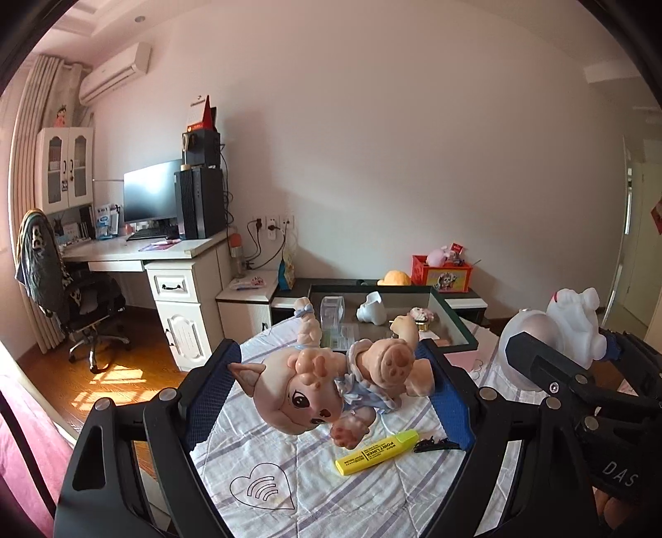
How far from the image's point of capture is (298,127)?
1.270 m

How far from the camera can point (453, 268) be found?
1289 millimetres

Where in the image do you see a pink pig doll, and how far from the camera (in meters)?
(326, 385), 0.086 meters

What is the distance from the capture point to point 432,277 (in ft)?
4.291

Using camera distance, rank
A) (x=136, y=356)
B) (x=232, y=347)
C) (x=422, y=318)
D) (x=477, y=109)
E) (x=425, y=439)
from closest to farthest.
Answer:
1. (x=232, y=347)
2. (x=425, y=439)
3. (x=422, y=318)
4. (x=477, y=109)
5. (x=136, y=356)

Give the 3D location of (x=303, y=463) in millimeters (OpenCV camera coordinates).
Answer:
(-23, 204, 217)

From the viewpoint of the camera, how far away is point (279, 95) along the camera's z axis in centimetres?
120.4

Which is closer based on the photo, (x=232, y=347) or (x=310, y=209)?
(x=232, y=347)

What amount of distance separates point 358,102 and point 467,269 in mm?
1135

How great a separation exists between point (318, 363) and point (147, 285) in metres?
2.117

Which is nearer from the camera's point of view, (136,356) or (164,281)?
(164,281)

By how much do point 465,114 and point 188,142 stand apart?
159.8 centimetres

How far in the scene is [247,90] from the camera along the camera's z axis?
3.912ft

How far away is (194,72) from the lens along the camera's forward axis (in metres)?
1.131

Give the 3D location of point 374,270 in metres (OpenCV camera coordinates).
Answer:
(0.293, -0.014, 1.523)

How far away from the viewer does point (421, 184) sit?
134.6 cm

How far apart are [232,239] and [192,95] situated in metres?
1.041

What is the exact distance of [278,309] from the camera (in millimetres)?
1231
